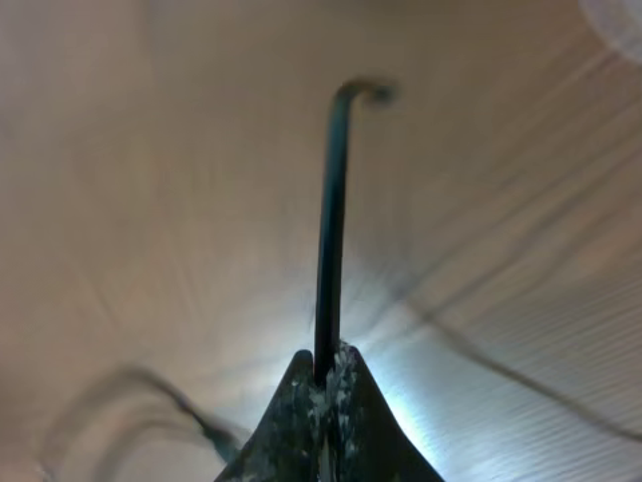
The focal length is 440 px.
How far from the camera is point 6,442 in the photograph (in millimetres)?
328

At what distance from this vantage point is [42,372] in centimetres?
31.4

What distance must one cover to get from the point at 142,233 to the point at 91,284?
5.4cm

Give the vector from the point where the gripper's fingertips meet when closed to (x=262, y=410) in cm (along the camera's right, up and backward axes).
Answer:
(-3.9, -8.1, -20.2)

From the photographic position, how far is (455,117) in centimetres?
25.1

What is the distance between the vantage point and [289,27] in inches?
9.98

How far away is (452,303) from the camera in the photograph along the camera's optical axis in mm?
269

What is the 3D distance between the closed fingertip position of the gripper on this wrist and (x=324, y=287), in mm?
181

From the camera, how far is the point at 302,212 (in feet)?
0.888

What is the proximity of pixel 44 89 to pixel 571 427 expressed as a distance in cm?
40.1

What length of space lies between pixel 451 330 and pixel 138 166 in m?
0.225

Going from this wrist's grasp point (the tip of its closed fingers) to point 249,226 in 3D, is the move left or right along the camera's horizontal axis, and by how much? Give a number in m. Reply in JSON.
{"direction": "left", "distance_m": 0.044}

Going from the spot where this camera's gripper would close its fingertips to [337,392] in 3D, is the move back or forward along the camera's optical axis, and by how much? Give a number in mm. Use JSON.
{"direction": "back", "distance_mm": 21}

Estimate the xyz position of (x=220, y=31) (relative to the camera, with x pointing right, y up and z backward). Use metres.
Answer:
(-0.061, 0.126, -0.259)

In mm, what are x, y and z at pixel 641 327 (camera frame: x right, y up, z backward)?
(191, -51, -258)

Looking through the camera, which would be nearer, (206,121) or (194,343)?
(206,121)

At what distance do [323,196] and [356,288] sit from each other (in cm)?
6.2

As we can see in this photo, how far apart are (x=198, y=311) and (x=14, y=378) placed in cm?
15.8

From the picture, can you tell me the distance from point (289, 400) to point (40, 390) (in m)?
0.328

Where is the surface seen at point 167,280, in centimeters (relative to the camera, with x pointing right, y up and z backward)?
(-10.2, -2.6, -28.9)

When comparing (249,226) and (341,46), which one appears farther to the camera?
(249,226)

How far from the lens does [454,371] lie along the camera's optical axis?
27.6cm

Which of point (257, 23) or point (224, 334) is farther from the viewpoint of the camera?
point (224, 334)

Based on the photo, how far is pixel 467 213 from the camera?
25.9 centimetres

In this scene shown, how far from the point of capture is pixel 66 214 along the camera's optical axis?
0.954ft
